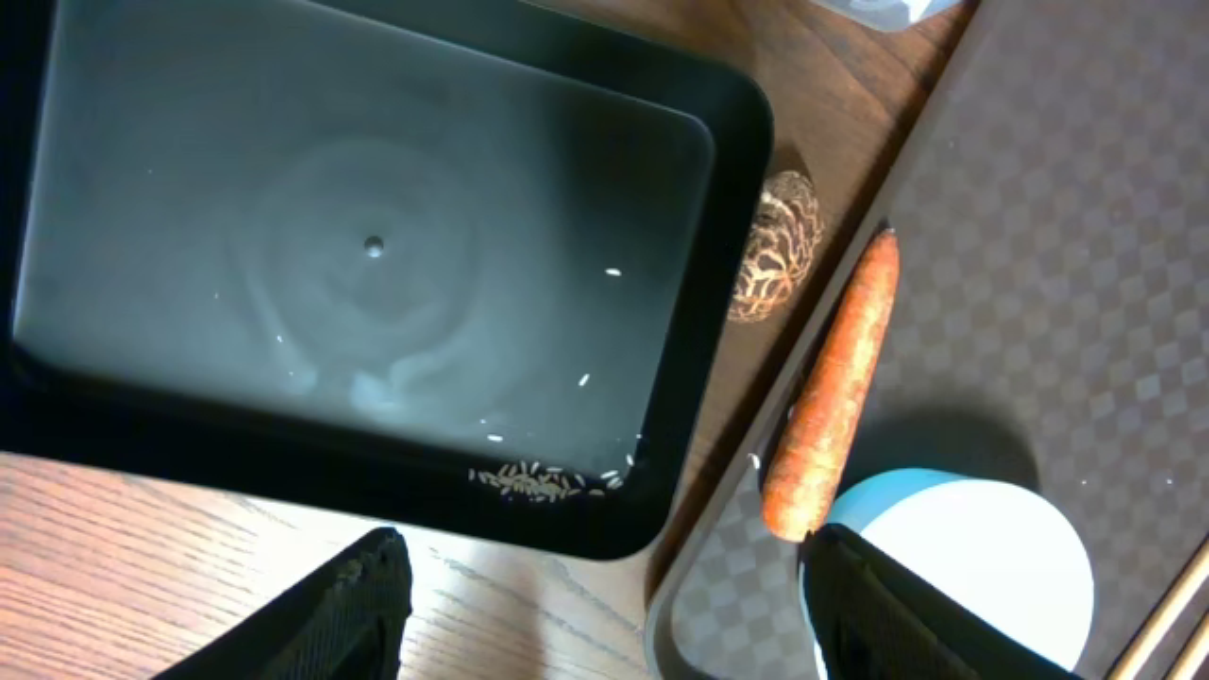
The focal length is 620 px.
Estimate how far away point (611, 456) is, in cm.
26.6
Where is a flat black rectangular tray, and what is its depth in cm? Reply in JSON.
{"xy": [227, 114], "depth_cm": 23.0}
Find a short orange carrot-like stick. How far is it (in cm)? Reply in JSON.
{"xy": [832, 407], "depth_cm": 25.4}
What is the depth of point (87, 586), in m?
0.253
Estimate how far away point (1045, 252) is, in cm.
27.6
